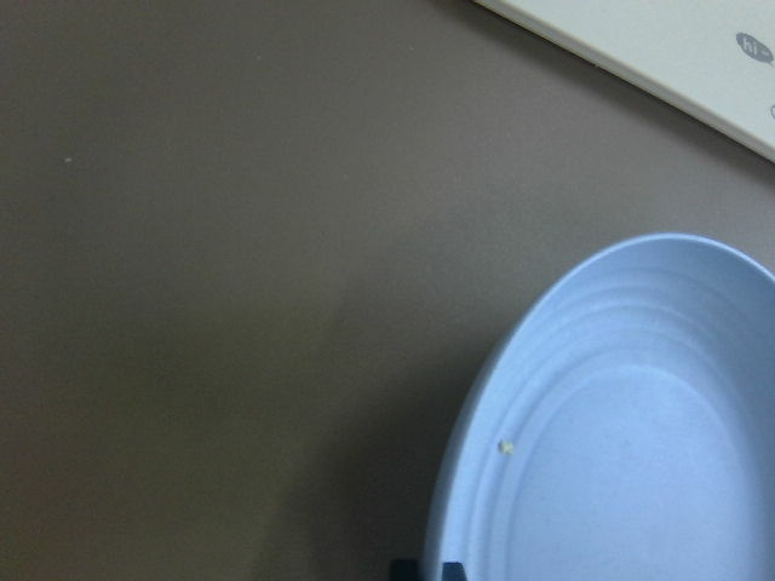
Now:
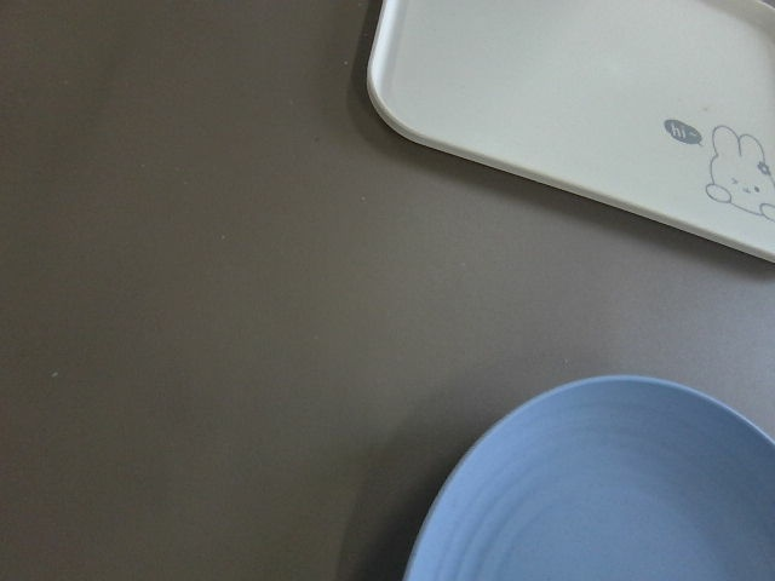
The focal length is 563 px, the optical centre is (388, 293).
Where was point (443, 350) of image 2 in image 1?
[476, 214]
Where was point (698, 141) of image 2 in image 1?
[769, 60]
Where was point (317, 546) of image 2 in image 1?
[321, 378]
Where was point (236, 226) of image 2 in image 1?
[274, 50]
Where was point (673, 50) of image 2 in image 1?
out of view
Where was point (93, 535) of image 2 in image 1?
[91, 324]
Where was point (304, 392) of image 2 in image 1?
[326, 227]
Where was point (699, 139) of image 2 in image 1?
[770, 59]
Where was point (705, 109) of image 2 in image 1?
out of view
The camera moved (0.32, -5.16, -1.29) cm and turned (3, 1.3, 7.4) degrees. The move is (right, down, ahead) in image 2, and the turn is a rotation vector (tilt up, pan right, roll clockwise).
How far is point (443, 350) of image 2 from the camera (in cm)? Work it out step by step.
Match in image 1: (476, 214)
Lens distortion: small
Without the rotation = (476, 214) rotated by (-3, -1.3, -7.4) degrees = (454, 234)
Shift in y = 234 − 350 = -116 px
Pixels from centre = 234 − 293 = -59 px
Depth = (focal length × move down − pixels from centre × move ahead) / shift = (563 × (-5.16) − (-59) × (-1.29)) / (-116) = (-2905.08 − 76.11) / (-116) = -2981.19 / (-116) = 25.7 cm
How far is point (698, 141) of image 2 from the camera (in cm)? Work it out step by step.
Match in image 1: (769, 60)
Lens distortion: small
Without the rotation = (769, 60) rotated by (-3, -1.3, -7.4) degrees = (713, 53)
Shift in y = 53 − 141 = -88 px
Pixels from centre = 53 − 293 = -240 px
Depth = (focal length × move down − pixels from centre × move ahead) / shift = (563 × (-5.16) − (-240) × (-1.29)) / (-88) = (-2905.08 − 309.6) / (-88) = -3214.68 / (-88) = 36.5 cm
